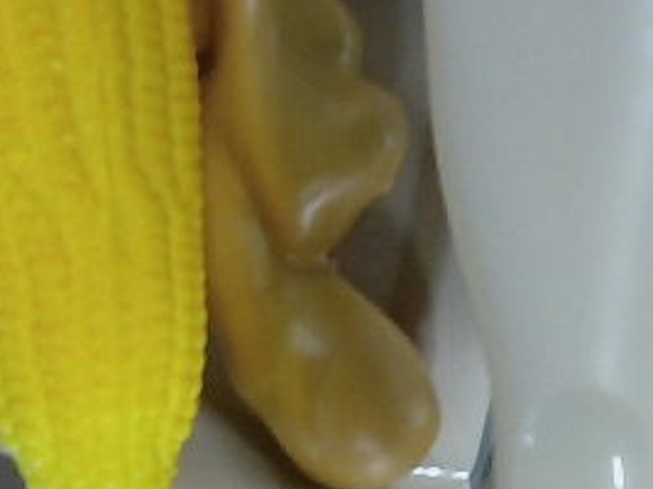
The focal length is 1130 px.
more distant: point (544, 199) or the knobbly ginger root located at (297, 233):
knobbly ginger root located at (297, 233)
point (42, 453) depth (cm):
21
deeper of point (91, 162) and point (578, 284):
point (91, 162)
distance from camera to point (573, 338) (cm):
13
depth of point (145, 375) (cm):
21
